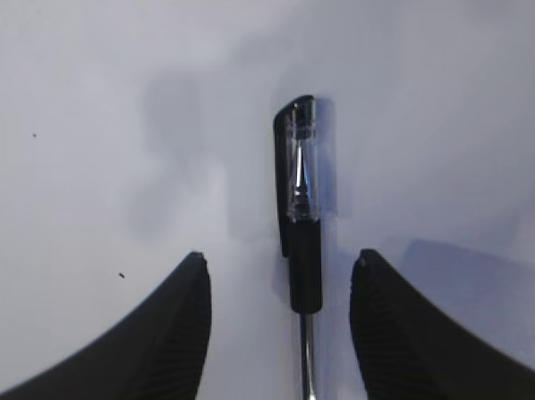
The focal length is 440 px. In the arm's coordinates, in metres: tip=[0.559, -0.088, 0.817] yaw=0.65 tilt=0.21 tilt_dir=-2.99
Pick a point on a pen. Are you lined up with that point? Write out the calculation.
Pen: pixel (301, 206)
Where the gripper would land: (284, 240)
Offset right in the picture ≈ 0.005 m
Offset up in the picture ≈ 0.011 m
Picture right, in the arm's axes = (cos(yaw), sin(yaw)) = (cos(0.65), sin(0.65)) = (0.796, 0.605)
Picture up, in the arm's axes = (-sin(yaw), cos(yaw)) = (-0.605, 0.796)
Move = offset right × picture right + offset up × picture up = 0.005 × (0.796, 0.605) + 0.011 × (-0.605, 0.796) = (-0.003, 0.012) m
New position = tip + move = (0.559, -0.088) + (-0.003, 0.012) = (0.556, -0.076) m
Length of the move = √((-0.003)² + 0.012²) = 0.012 m
Lined up (within 0.02 m)? 0.012 < 0.02, so yes
